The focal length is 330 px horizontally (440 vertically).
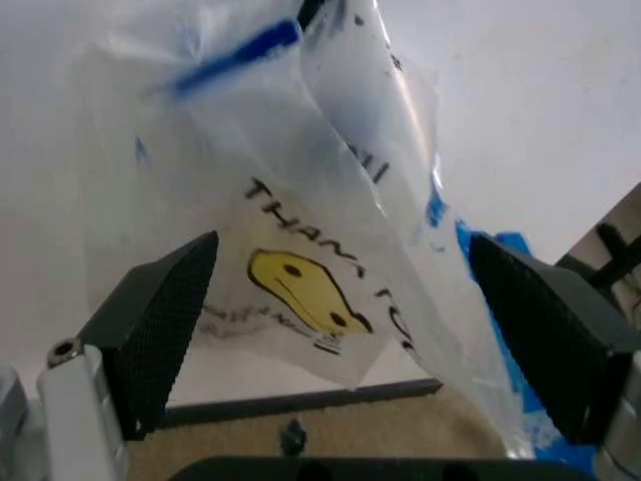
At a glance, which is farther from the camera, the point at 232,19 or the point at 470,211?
the point at 470,211

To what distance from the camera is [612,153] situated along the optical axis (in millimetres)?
410

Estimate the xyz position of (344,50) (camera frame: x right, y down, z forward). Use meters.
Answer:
(0.019, -0.100, 0.227)

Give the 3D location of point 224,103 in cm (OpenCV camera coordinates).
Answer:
(-6.4, -7.2, 22.4)

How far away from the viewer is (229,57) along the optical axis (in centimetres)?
20.7

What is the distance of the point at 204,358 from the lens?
464 millimetres

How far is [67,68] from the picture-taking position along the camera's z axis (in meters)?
0.211

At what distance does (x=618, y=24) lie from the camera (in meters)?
0.293

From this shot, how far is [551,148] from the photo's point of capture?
1.230ft

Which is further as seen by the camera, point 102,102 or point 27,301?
point 27,301

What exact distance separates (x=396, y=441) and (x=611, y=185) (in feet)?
1.713

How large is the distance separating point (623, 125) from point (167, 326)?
1.684ft

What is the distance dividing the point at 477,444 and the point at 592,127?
0.629 metres

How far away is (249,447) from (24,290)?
1.354ft

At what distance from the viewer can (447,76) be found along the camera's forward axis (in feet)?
0.921

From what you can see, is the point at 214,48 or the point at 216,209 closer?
the point at 214,48

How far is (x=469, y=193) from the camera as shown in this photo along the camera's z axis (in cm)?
38.7
